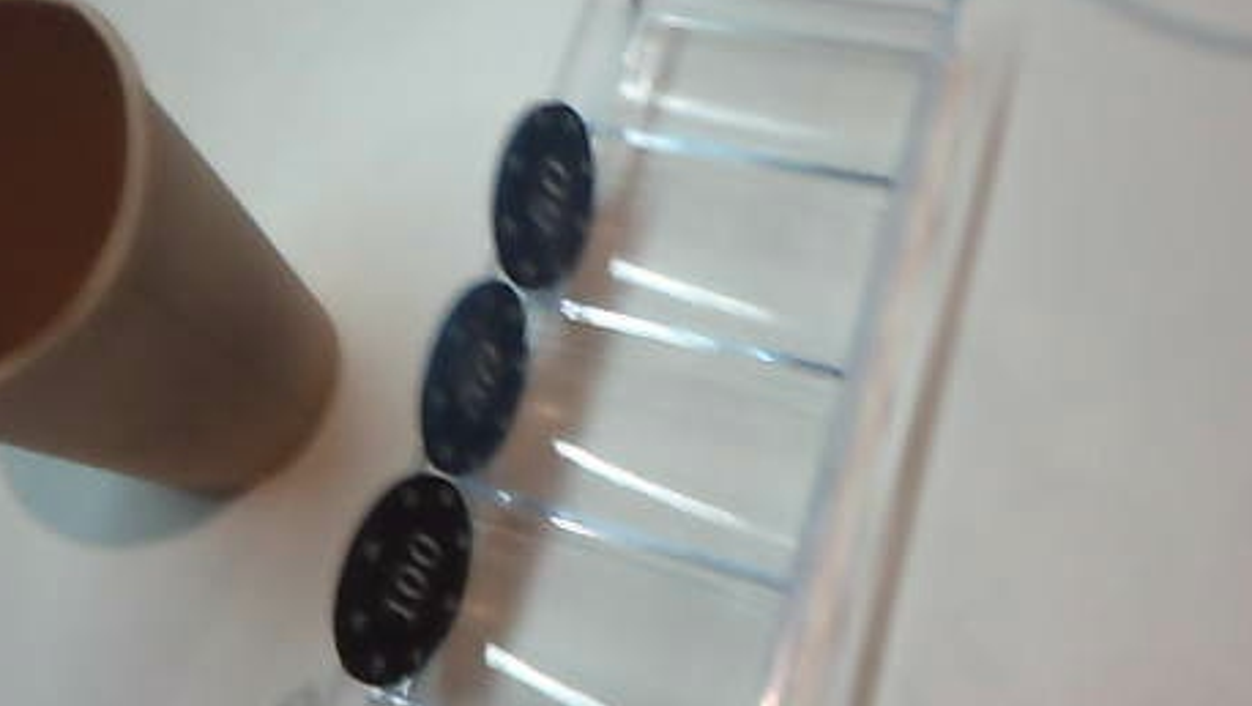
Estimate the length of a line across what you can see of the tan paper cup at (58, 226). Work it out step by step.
Actual size ~ 6.9 cm
Opposite edges: (12, 440), (103, 20)
Size in pixels = sqrt((103 - 12)**2 + (440 - 20)**2) = 430 px
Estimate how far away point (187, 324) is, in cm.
21.0
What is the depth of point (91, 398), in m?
0.201
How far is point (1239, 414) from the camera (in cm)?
22.3
